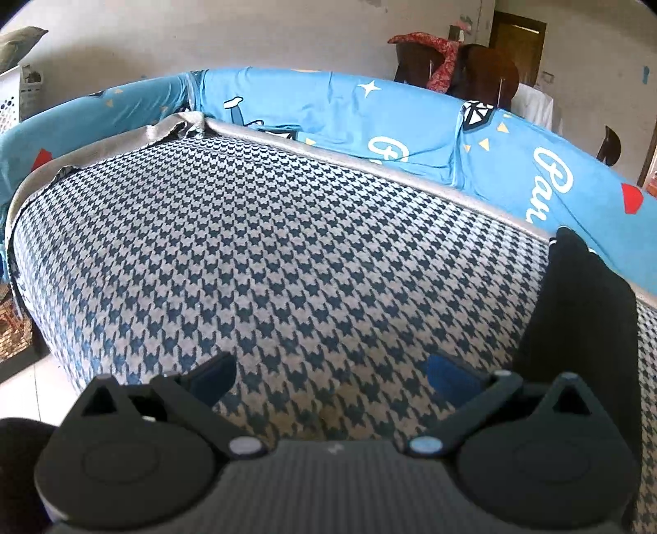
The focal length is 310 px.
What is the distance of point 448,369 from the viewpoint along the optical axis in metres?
0.105

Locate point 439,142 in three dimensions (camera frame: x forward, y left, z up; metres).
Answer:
(0.456, -0.175, 0.237)

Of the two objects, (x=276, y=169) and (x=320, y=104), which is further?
(x=320, y=104)

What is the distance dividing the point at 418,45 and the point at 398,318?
1660 mm

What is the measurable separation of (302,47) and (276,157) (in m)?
1.142

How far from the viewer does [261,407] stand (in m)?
0.185

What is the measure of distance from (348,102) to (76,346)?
0.563m

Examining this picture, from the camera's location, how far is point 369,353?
0.758 ft

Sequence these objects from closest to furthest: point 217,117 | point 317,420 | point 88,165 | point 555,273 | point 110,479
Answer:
point 110,479
point 317,420
point 555,273
point 88,165
point 217,117

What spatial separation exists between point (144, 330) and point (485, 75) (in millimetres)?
1601

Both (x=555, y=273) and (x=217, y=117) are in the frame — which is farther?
(x=217, y=117)

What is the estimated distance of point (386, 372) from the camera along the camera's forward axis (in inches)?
8.62

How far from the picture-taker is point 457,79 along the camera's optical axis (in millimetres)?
1182

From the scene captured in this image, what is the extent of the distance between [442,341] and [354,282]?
101 mm

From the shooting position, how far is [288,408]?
0.187 meters

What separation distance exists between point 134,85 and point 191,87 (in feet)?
0.539

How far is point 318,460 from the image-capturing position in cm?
5.4

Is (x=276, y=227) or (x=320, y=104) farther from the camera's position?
(x=320, y=104)

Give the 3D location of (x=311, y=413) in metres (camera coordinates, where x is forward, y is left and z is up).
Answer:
(0.186, 0.016, -0.085)

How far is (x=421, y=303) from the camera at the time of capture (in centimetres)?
28.1

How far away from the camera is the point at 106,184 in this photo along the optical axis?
0.399 meters

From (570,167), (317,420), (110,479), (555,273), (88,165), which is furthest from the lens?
(88,165)

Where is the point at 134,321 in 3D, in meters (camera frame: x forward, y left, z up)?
(0.222, 0.174, -0.033)
